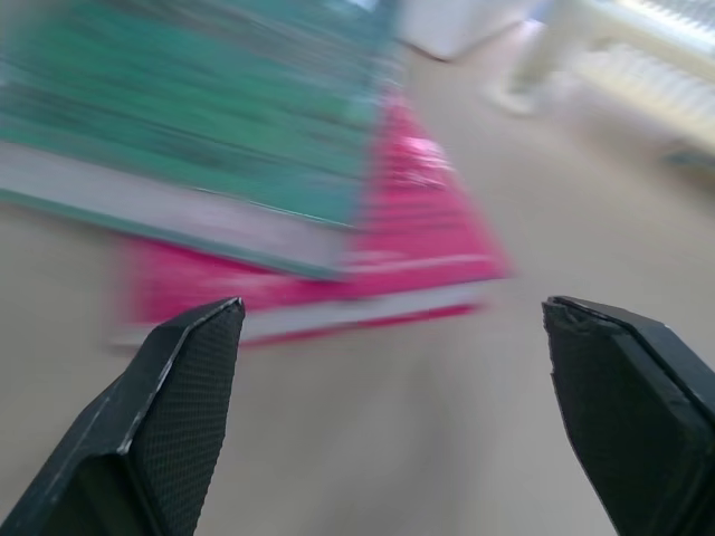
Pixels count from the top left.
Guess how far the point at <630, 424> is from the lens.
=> About 6.8 centimeters
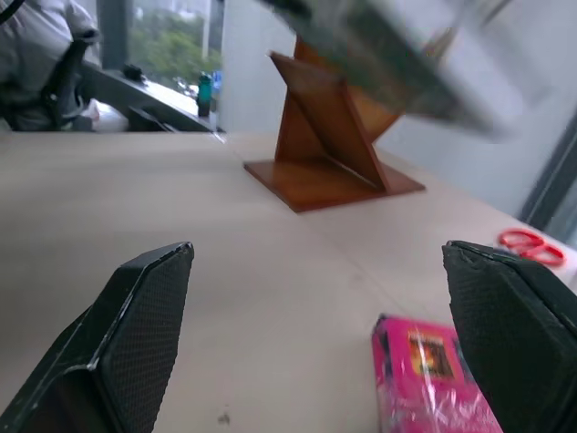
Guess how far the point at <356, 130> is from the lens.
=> About 51.9 centimeters
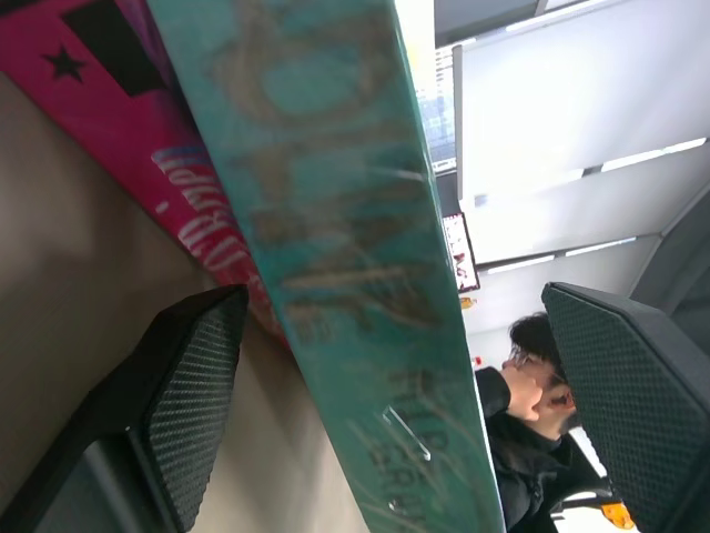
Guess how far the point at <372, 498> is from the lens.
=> About 11.9 centimeters
